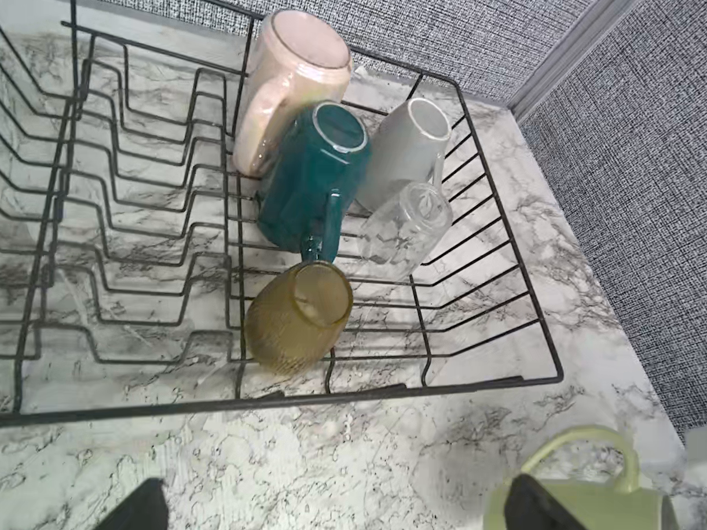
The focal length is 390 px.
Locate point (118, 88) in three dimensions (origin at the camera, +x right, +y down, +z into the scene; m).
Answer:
(-0.245, -0.170, 0.394)

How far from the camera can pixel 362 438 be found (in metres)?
0.345

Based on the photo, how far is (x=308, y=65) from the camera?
315mm

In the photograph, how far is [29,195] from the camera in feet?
1.007

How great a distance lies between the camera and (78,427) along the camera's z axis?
10.02 inches

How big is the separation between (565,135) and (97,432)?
2.760 ft

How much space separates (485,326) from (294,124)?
0.322 meters

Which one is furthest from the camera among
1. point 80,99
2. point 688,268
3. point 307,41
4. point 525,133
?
point 525,133

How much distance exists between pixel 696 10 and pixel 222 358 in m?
0.791

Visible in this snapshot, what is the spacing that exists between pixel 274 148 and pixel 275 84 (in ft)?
0.162

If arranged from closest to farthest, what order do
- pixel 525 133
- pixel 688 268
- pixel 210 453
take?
1. pixel 210 453
2. pixel 688 268
3. pixel 525 133

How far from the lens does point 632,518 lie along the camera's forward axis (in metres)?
0.229

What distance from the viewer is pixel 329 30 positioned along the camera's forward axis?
0.351 metres

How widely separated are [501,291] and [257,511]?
38.9cm

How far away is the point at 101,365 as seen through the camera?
0.908 ft

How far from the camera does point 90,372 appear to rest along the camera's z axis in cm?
27.2

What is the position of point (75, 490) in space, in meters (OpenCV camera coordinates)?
(-0.182, 0.138, 0.239)

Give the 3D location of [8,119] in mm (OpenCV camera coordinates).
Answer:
(-304, -119, 328)

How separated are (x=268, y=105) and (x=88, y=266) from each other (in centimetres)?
19.0

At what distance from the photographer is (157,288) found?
321 mm

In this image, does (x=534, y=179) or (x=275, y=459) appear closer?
(x=275, y=459)

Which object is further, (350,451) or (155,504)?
(350,451)
